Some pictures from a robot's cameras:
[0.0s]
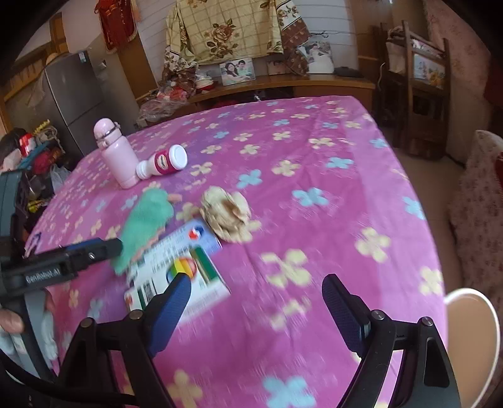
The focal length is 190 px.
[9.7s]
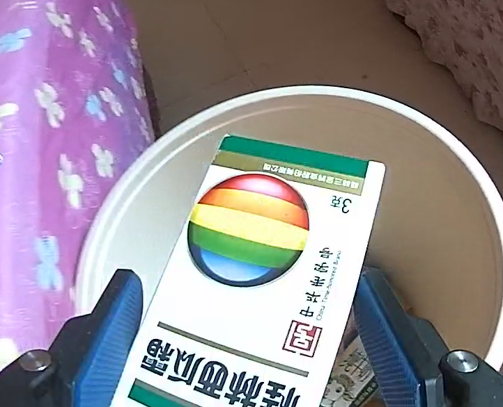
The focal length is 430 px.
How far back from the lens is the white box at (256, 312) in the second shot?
10.4 centimetres
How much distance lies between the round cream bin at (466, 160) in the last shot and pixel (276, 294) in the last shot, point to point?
18.6 centimetres
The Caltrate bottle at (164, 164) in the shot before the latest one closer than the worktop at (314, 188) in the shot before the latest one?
no
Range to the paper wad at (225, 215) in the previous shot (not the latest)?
19.7 centimetres
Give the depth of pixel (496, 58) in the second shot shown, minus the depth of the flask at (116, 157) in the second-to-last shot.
19.1 centimetres
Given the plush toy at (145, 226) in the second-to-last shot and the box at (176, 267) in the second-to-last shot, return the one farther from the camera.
the plush toy
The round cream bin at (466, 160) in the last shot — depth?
23.6 centimetres
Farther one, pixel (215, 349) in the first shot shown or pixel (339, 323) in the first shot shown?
pixel (215, 349) in the first shot shown
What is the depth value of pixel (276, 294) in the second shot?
10.6 centimetres
